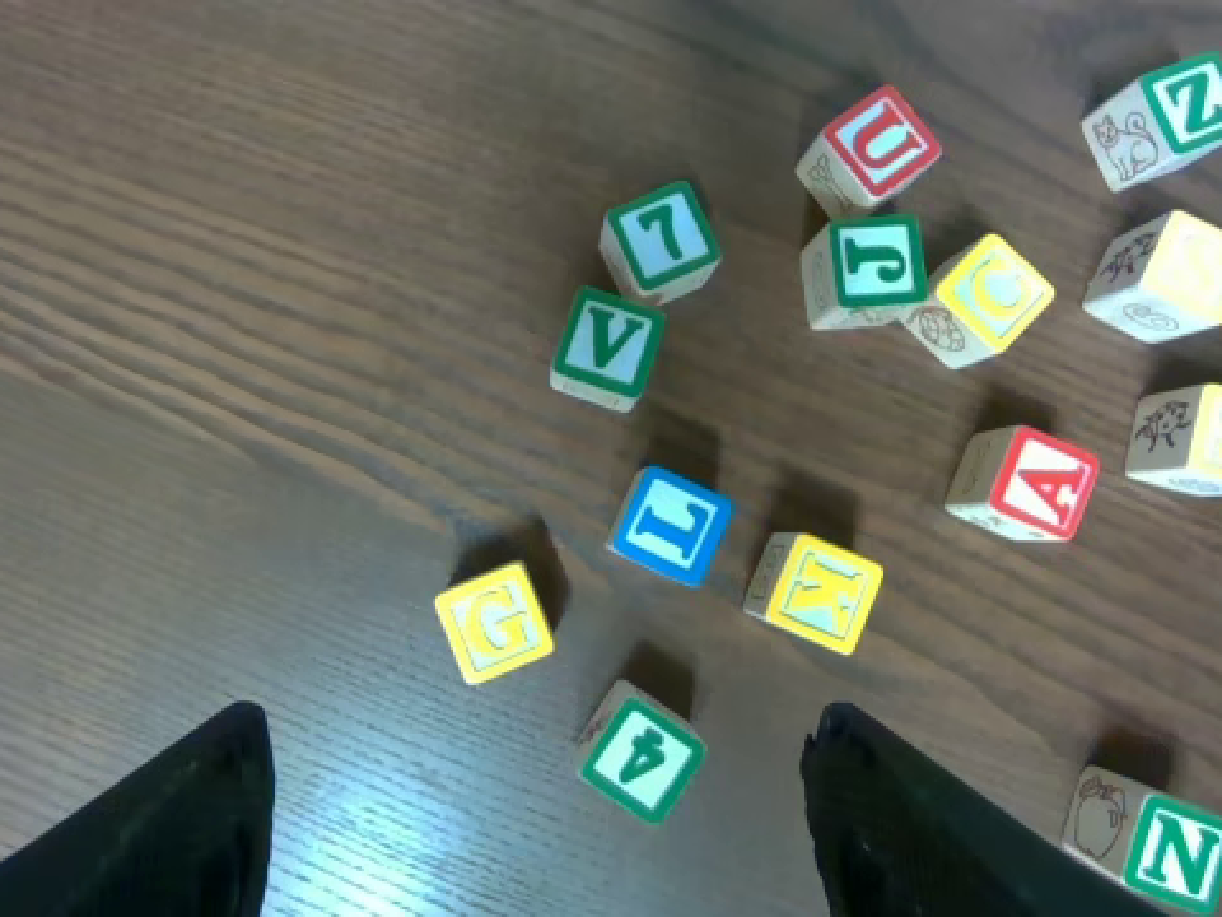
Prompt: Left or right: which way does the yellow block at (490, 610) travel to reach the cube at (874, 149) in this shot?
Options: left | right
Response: right

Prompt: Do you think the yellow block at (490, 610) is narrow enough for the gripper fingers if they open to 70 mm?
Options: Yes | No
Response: Yes

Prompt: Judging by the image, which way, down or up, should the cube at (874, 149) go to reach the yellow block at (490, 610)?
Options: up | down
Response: down

